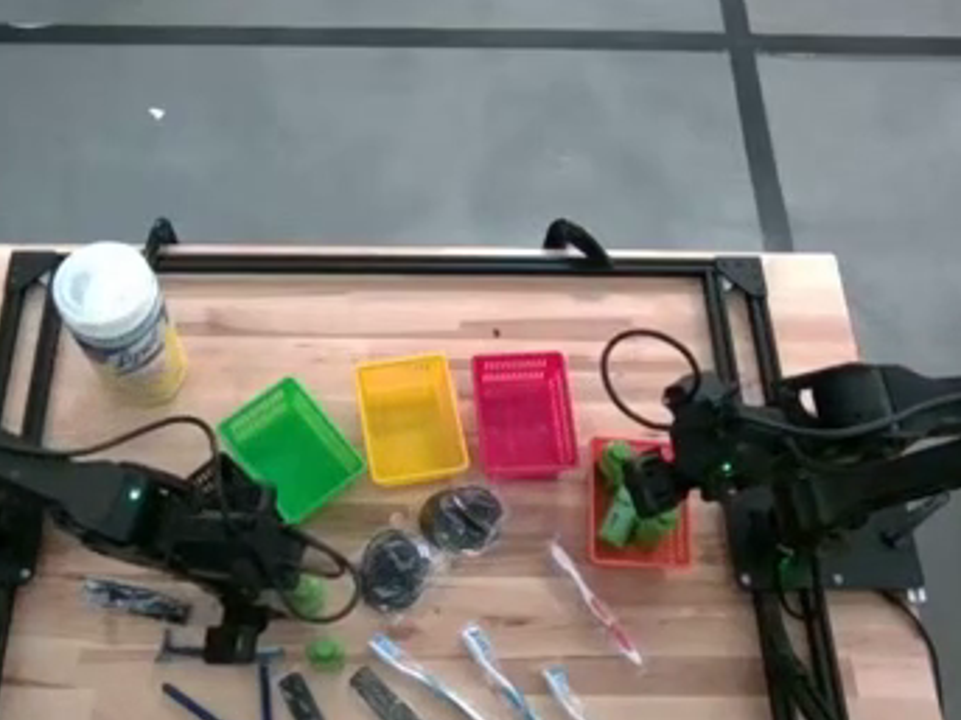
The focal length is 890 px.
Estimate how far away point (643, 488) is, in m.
0.795
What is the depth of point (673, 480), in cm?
80.8
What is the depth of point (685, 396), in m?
0.798
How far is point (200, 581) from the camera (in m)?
0.832
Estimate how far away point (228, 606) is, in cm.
86.7
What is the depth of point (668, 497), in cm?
80.0
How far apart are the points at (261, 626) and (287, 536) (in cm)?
10.0
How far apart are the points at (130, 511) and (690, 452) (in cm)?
46.4
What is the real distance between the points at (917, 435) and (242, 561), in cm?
53.7
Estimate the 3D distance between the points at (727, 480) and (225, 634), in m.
0.482
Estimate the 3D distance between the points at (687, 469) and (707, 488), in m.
0.024
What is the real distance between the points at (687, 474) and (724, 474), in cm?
3.6
